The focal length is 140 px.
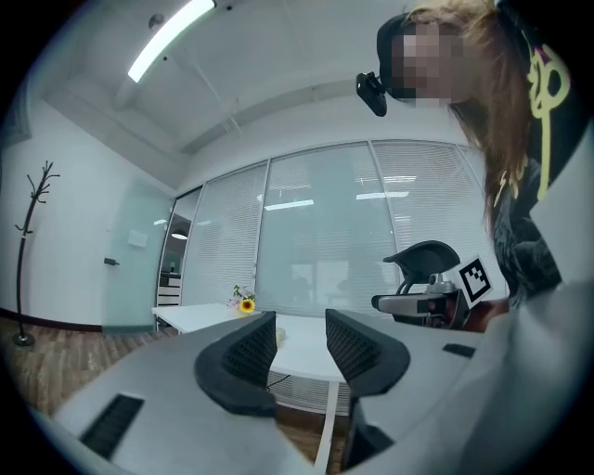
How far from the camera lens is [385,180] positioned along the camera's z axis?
1.01 m

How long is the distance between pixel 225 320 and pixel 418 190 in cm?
166.8

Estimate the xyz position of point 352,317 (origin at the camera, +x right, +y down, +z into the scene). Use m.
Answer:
(0.037, 0.055, 0.086)

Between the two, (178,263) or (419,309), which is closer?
(419,309)

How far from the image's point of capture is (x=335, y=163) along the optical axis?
1207 mm

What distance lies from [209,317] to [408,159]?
6.558 feet

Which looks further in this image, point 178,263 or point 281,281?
point 178,263

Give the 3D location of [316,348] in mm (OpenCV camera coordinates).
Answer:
(67, 429, 463)

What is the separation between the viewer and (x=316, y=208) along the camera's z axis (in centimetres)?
113.5

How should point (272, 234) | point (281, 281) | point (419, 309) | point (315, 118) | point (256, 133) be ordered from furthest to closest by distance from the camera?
point (256, 133), point (315, 118), point (272, 234), point (281, 281), point (419, 309)

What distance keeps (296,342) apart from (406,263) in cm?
54.4

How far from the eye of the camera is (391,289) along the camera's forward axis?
2.624 ft

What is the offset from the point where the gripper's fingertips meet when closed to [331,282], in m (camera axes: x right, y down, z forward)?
(0.223, 0.253, 0.831)

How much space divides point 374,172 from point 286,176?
0.83 metres

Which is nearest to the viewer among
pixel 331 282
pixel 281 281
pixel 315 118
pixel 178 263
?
pixel 331 282

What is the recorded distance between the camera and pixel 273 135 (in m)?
1.61

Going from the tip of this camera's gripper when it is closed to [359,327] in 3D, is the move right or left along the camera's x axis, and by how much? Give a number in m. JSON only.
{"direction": "right", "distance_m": 0.027}

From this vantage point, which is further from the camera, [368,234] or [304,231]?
[304,231]

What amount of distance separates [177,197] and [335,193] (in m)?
2.69

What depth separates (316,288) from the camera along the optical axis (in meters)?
0.96

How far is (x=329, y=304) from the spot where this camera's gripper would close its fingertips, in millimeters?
912

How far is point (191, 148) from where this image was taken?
221.1 centimetres

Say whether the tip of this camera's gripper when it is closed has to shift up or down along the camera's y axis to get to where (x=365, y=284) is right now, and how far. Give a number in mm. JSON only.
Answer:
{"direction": "down", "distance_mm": 254}

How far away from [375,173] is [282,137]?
4.023ft

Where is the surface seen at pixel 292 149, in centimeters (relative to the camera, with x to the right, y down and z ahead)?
(-6.6, -99.1, 140.1)

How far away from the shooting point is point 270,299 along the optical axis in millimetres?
1036

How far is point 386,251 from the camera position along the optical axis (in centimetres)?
87.8
